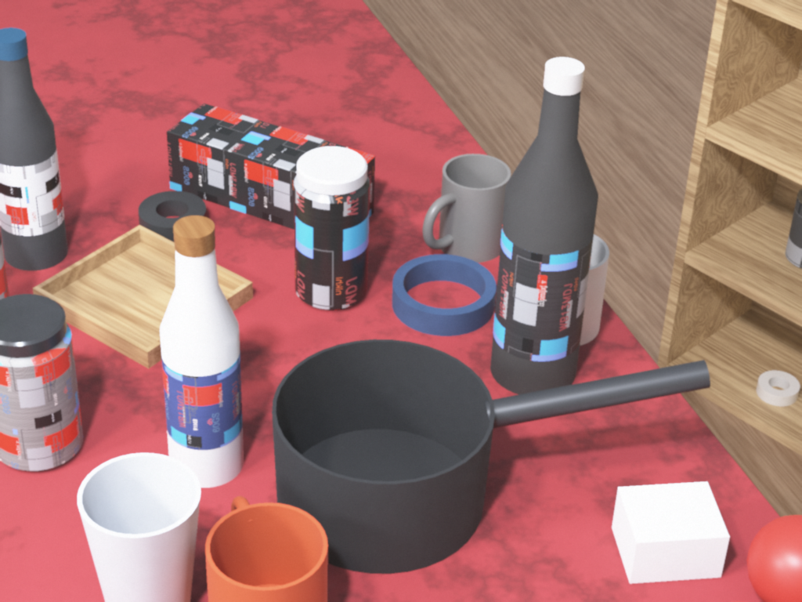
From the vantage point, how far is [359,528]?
1.178 metres

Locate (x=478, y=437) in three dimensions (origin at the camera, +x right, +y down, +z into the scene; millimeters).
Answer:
(61, 109, 1267)

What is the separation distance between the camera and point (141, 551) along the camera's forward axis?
3.545ft

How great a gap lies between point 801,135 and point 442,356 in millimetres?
1117

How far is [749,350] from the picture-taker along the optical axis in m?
2.517

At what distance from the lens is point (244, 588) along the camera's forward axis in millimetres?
1076

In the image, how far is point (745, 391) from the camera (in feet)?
7.990

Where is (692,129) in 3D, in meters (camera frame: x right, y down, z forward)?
(0.568, -0.333, 3.103)

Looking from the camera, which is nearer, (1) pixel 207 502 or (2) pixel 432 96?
(1) pixel 207 502

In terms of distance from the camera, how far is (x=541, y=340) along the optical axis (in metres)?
1.342

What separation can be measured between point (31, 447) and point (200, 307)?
0.198m

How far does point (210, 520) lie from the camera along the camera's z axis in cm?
124.5

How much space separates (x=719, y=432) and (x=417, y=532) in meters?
1.286

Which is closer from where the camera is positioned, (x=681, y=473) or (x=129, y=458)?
(x=129, y=458)

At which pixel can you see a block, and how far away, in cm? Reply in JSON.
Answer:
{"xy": [670, 532], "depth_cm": 118.7}

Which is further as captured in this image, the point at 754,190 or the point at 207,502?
the point at 754,190

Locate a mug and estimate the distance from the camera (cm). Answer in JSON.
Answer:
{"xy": [266, 555], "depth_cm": 117.0}

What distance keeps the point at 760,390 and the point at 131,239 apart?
121.3cm

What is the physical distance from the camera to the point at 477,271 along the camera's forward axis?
1.487m
